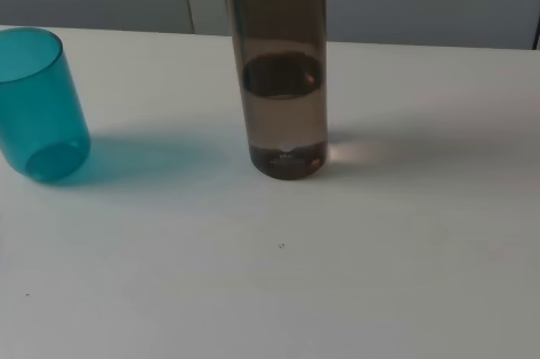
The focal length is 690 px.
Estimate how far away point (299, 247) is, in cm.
48.6
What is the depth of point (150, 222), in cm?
50.3
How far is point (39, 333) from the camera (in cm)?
43.6
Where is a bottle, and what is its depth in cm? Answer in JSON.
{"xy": [275, 66], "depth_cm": 45.8}
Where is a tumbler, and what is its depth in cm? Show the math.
Position in the image: (32, 99)
Edges: (5, 30), (52, 182)
Size in the image = √((52 − 5)² + (182 − 30)²) = 159 px
True size ≈ 11.2 cm
Distance from the camera = focal length × true size ÷ size in the image = 690 × 11.2 ÷ 159 = 48.6 cm
